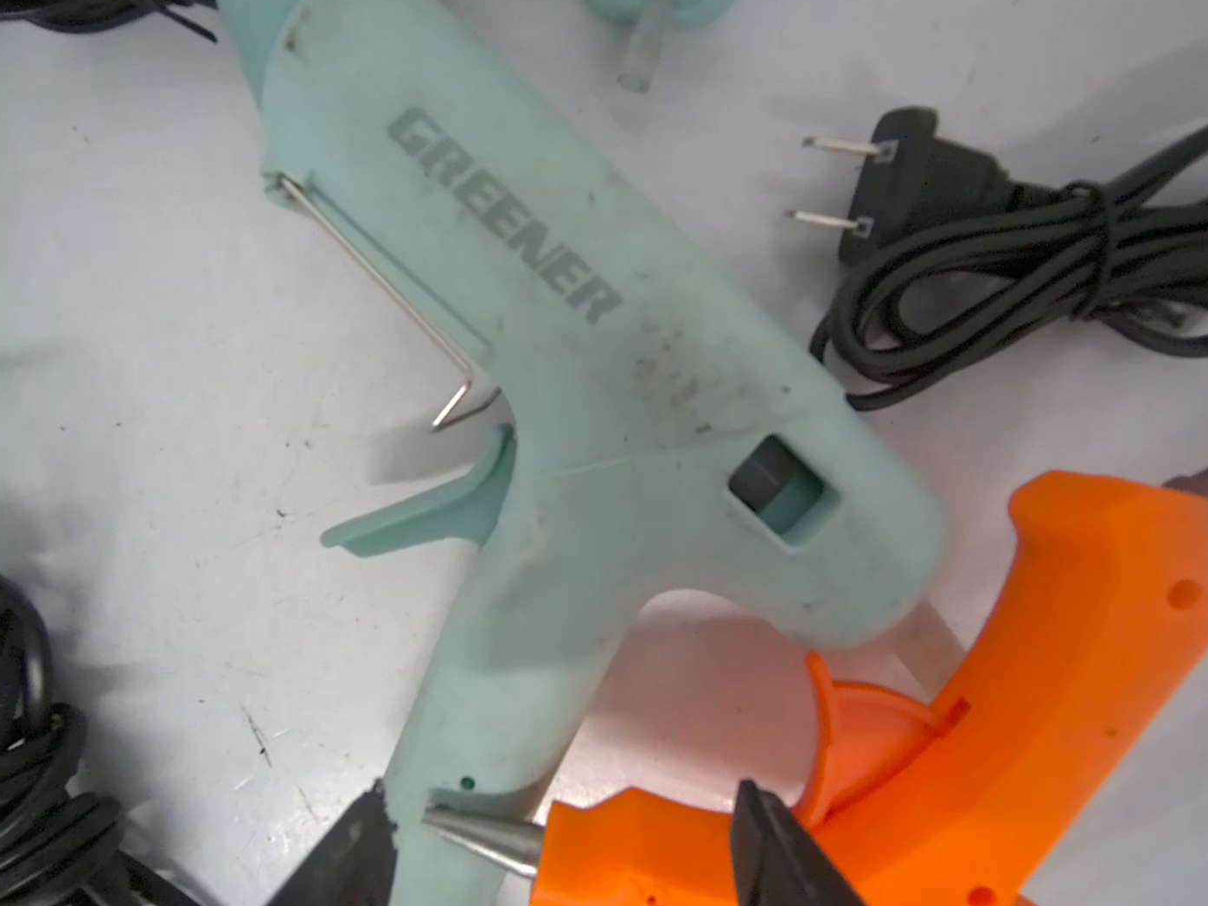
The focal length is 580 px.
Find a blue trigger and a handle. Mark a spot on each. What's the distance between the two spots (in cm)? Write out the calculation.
Blue trigger: pixel (459, 509), depth: about 11.8 cm
Handle: pixel (540, 620), depth: about 10.8 cm
Gap in the image plane: about 2.5 cm
Depth gap = 11.8 - 10.8 = 1.0 cm
Total distance = sqrt(gap in the image plane^2 + depth gap^2) = sqrt(2.5^2 + 1.0^2) = 2.7 cm
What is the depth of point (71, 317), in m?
0.142
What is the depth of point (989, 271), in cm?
11.1
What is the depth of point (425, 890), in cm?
12.5
